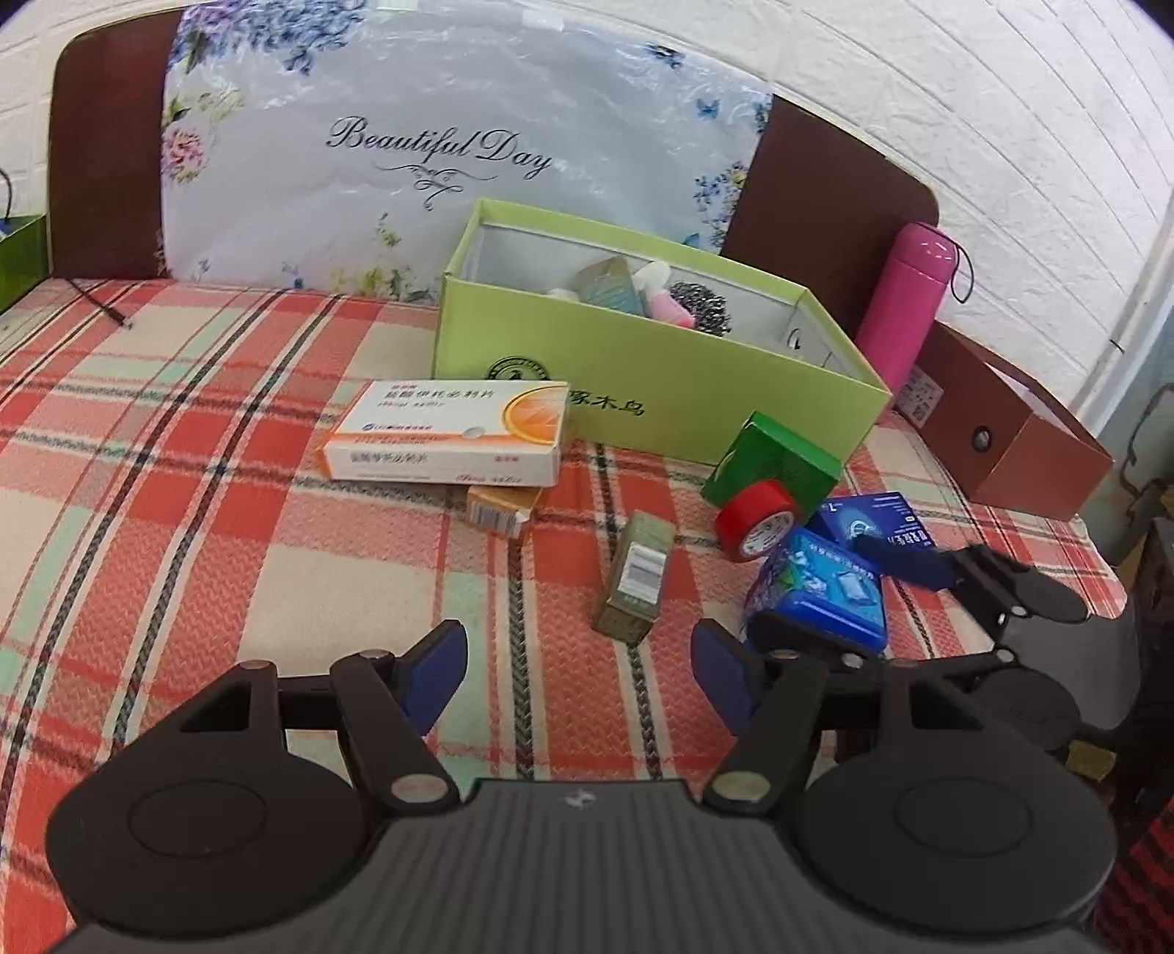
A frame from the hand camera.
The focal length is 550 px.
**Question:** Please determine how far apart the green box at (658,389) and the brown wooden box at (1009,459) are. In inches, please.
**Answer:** approximately 14.5 inches

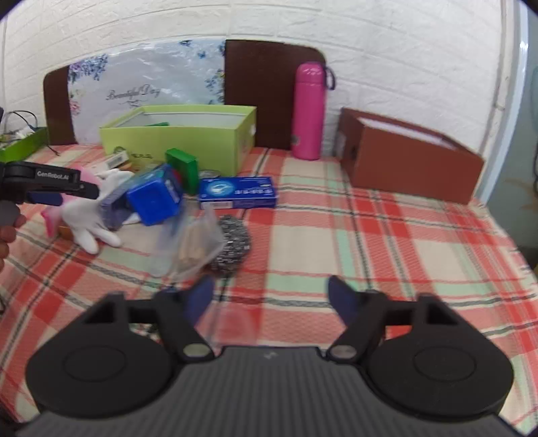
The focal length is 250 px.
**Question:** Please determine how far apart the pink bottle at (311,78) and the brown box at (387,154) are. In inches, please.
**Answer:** approximately 8.0 inches

